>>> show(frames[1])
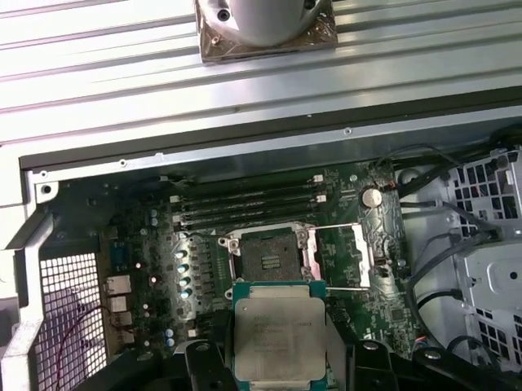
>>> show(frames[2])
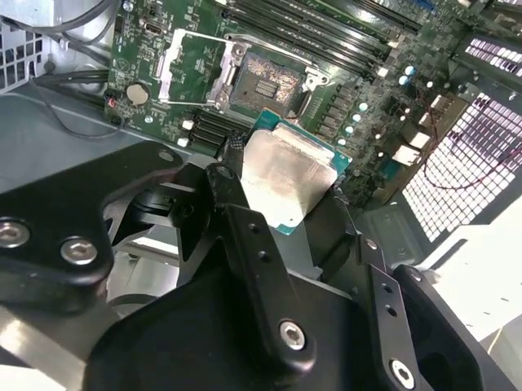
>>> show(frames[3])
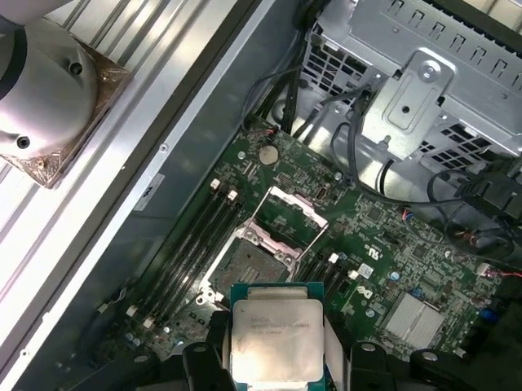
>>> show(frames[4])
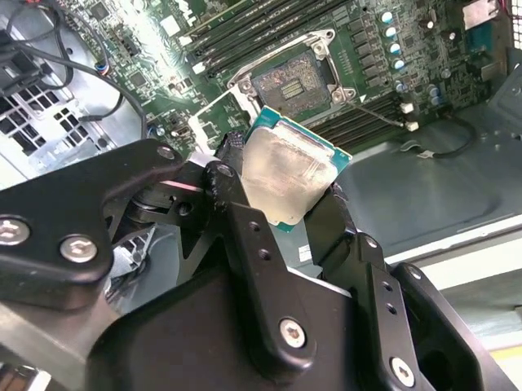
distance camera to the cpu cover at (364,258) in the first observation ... 289 mm
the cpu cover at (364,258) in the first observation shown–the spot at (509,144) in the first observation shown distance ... 161 mm
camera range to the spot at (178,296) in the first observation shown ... 336 mm
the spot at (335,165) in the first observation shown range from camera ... 344 mm
